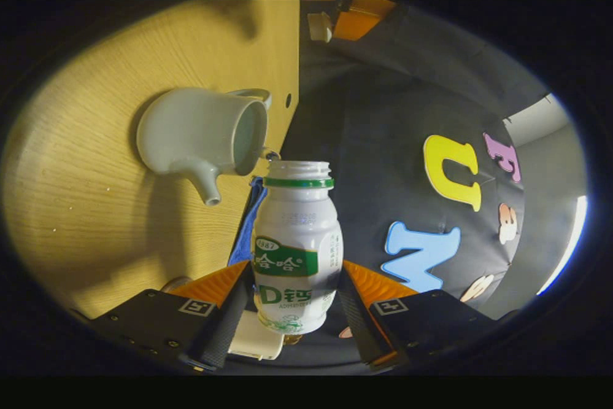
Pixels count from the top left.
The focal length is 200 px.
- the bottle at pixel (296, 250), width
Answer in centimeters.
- About 5.6 cm
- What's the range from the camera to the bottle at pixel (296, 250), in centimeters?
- About 10.7 cm
